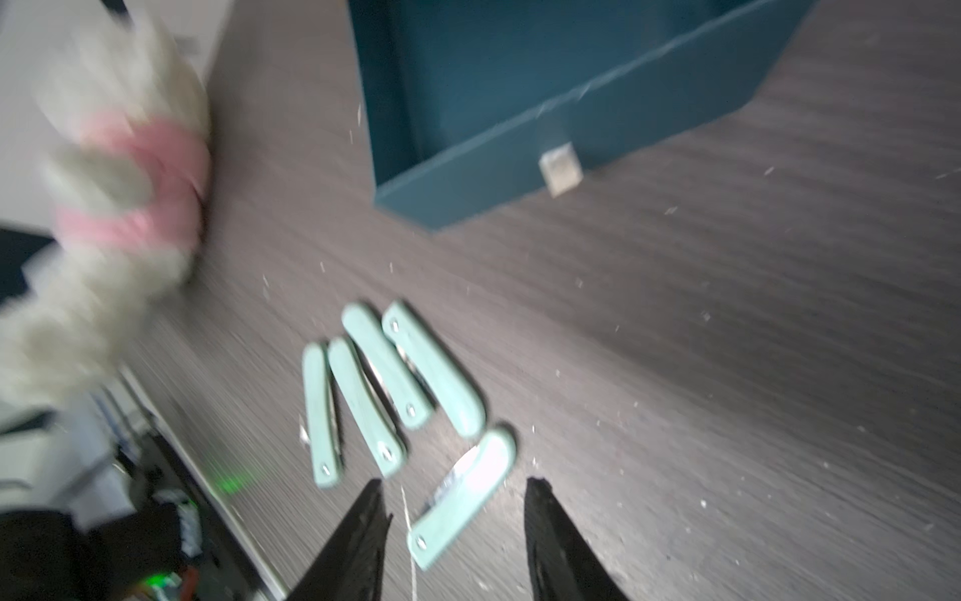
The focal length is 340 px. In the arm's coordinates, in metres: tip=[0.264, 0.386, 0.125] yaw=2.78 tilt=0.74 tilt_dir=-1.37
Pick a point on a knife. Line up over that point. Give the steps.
Knife: at (478, 472)
Spot straight below the gripper: (550, 423)
Offset right in the image ≈ -0.042 m
Offset up in the image ≈ -0.029 m
Image right, in the arm's axes = (cos(yaw), sin(yaw)) = (cos(2.78), sin(2.78)) = (-0.935, 0.354)
Image up, in the arm's axes = (-sin(yaw), cos(yaw)) = (-0.354, -0.935)
Move = offset right × image right + offset up × image up = -0.042 × (-0.935, 0.354) + (-0.029) × (-0.354, -0.935) = (0.050, 0.012) m
Target = tip + move = (0.264, 0.386) + (0.050, 0.012) = (0.314, 0.398) m
Distance to move = √(0.050² + 0.012²) = 0.051 m
Already lined up (within 0.02 m)? 0.051 ≥ 0.02, so no
